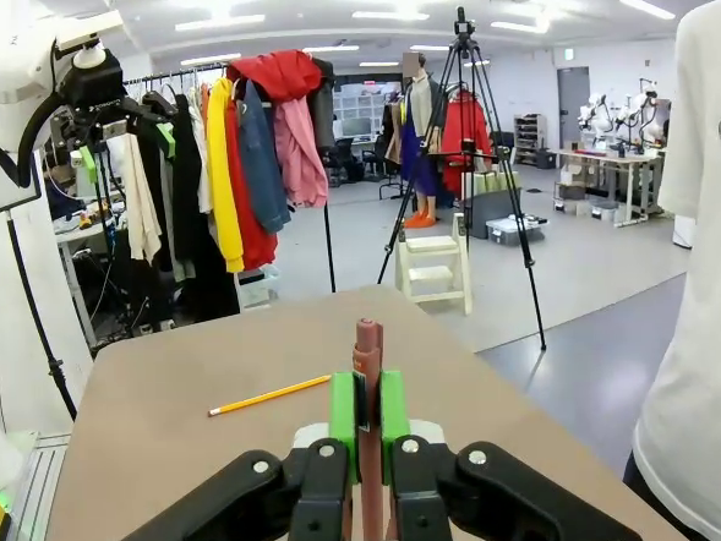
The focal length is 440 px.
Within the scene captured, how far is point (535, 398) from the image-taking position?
75.60 inches

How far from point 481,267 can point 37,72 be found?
339.2 centimetres

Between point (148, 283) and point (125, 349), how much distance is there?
7.332 ft

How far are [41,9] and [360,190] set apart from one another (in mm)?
4522

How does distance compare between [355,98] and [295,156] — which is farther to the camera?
[355,98]

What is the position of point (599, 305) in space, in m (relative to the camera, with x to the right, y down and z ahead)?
(1.595, 0.229, 2.686)

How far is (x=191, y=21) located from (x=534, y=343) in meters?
4.573

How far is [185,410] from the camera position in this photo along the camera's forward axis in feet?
1.859

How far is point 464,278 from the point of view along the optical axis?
8.825 feet

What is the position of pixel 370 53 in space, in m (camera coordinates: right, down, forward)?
(0.131, -2.918, 5.513)

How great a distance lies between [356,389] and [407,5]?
533.0 centimetres

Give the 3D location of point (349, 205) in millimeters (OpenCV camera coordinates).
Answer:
(-141, -839, 5678)

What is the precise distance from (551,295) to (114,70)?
2975 millimetres

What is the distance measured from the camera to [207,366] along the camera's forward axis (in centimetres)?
67.4

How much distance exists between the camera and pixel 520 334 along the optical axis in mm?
2461

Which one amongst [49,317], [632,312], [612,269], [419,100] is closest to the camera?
[49,317]

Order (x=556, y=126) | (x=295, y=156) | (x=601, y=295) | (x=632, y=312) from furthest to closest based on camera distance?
(x=556, y=126)
(x=601, y=295)
(x=632, y=312)
(x=295, y=156)

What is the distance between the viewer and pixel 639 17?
435.9 cm

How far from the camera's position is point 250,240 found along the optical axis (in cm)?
176.1

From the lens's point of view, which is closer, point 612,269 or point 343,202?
point 612,269

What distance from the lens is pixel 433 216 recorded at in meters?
4.493

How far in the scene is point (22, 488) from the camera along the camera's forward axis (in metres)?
0.546

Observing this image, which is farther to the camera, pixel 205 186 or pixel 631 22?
pixel 631 22
